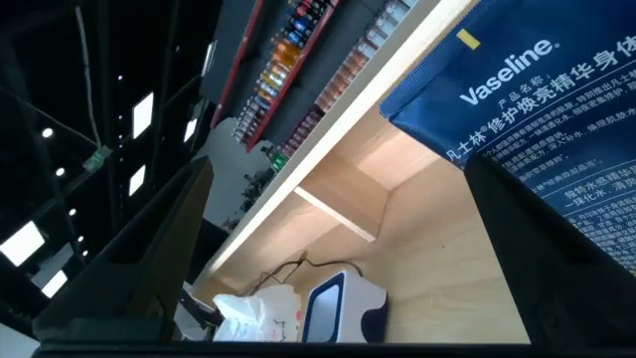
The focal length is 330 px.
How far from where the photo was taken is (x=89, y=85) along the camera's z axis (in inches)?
142.78

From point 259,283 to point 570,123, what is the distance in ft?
3.473

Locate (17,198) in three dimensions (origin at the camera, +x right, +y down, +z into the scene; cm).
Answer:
(-329.8, 19.0, 358.6)

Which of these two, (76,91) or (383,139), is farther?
(76,91)

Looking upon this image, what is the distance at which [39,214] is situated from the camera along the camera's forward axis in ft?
12.951

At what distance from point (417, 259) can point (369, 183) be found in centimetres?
20.1

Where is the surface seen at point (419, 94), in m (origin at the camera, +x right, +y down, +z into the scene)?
(0.037, -0.030, 0.116)

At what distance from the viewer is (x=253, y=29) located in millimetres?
2068

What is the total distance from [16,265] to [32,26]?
116.91 inches

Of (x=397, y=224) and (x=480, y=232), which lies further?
(x=397, y=224)

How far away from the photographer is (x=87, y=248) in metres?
5.068

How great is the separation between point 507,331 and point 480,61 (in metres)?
0.229

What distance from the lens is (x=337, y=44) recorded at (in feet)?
6.689

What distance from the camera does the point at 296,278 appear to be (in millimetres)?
763

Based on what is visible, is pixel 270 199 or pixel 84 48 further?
pixel 84 48

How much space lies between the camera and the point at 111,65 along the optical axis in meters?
3.739

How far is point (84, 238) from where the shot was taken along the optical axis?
4.901 m
